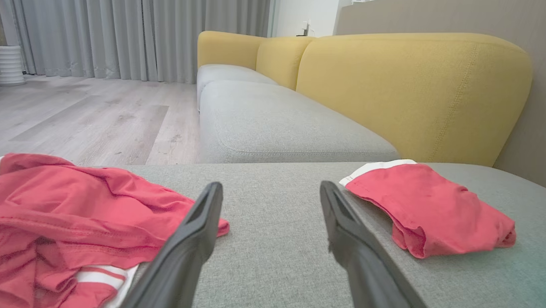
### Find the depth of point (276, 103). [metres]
0.942

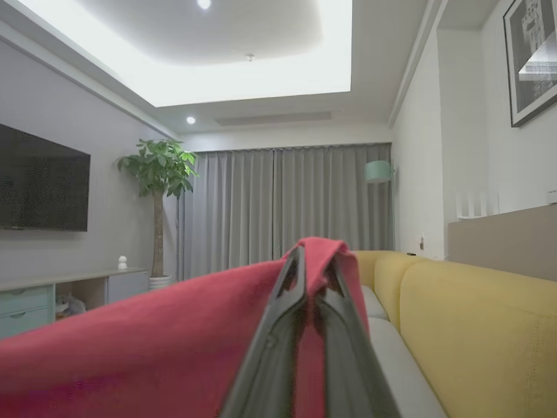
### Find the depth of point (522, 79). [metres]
1.230

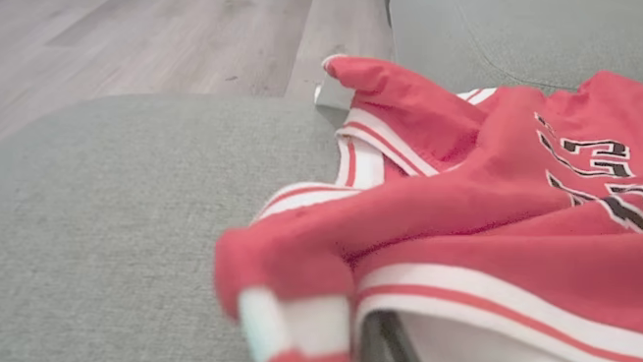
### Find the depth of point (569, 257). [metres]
0.118

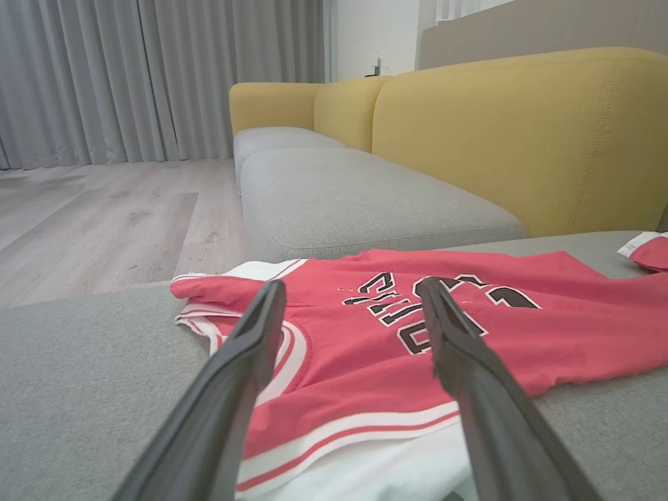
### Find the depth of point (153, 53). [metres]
2.979

